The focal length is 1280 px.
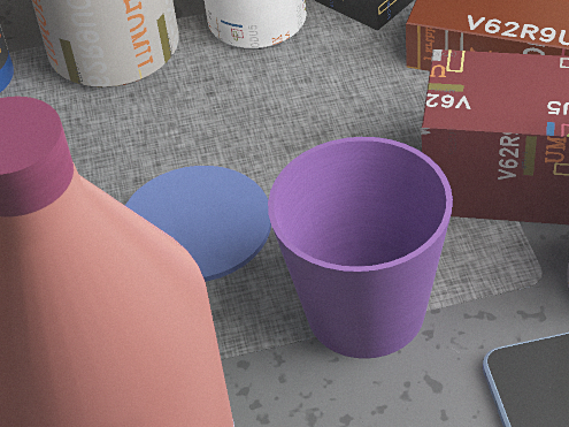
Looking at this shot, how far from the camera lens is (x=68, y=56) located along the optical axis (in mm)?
808

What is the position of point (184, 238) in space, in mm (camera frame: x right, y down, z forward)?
(-57, 14, 726)

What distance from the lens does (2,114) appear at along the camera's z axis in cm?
34.6

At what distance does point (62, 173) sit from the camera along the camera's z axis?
1.127 ft

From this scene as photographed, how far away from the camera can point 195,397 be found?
1.293ft

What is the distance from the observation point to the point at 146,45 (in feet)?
2.648

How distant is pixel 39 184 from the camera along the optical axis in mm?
338

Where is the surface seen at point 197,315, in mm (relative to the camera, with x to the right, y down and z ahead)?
(-27, 31, 389)

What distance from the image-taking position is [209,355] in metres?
0.399

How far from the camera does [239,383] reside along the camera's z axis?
0.660m

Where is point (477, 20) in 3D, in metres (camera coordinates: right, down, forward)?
(0.119, -0.119, 0.786)

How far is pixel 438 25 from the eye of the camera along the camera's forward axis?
78.5 cm
